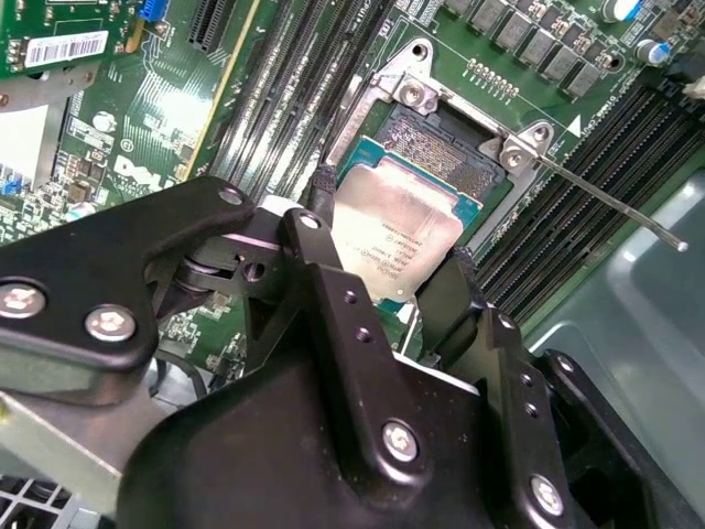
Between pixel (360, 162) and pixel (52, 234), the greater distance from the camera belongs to pixel (360, 162).
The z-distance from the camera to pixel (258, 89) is 15.9 centimetres.
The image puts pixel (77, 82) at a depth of 13.4 centimetres.
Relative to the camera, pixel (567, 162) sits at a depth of 17.1 centimetres.
